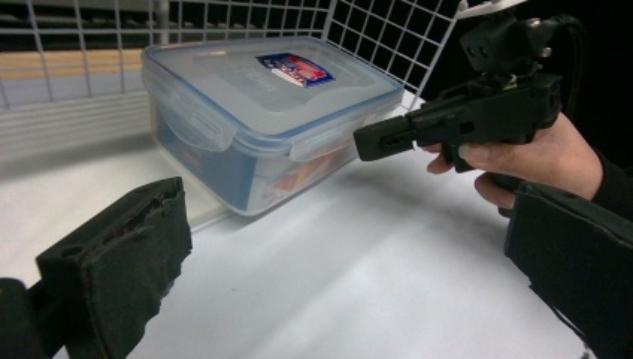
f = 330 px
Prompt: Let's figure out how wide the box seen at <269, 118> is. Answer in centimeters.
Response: 18 cm

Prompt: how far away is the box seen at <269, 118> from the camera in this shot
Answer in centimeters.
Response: 20 cm

